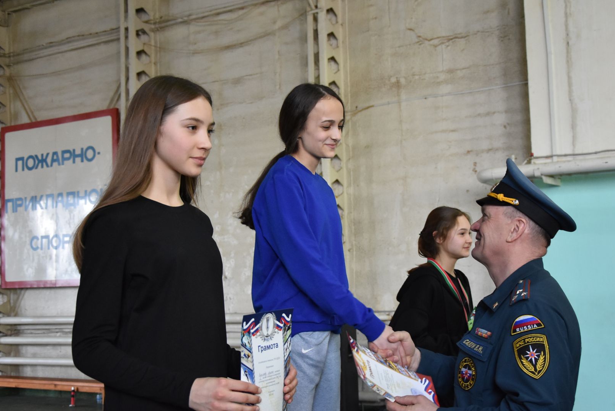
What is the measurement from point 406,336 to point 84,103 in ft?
21.7

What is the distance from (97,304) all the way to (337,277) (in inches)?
40.6

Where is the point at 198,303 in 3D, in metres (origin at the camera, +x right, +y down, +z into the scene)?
(-0.25, 0.23, 1.51)

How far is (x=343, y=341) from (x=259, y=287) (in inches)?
138

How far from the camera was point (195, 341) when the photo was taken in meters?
1.49

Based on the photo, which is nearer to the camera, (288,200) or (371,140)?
(288,200)

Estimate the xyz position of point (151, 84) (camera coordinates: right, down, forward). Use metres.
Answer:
(-0.39, -0.30, 1.63)

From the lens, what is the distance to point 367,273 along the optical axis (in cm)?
611

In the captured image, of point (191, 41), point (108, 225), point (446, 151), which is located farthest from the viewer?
point (191, 41)

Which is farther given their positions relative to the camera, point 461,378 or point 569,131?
point 569,131

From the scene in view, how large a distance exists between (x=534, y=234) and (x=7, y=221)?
760 cm

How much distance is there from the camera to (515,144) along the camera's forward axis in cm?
549

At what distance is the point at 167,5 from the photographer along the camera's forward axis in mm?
7395

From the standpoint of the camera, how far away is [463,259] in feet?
18.5

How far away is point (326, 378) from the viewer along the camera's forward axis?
218 centimetres

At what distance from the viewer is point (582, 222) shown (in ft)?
15.7

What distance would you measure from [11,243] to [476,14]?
6037mm

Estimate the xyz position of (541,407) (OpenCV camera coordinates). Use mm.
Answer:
(573, 495, 1573)

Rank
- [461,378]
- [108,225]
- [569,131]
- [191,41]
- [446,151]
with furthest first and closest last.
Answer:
1. [191,41]
2. [446,151]
3. [569,131]
4. [461,378]
5. [108,225]

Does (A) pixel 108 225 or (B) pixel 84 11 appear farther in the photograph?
(B) pixel 84 11

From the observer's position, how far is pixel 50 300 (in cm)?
792

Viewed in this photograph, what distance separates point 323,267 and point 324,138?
1.63ft

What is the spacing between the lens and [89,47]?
25.9 feet
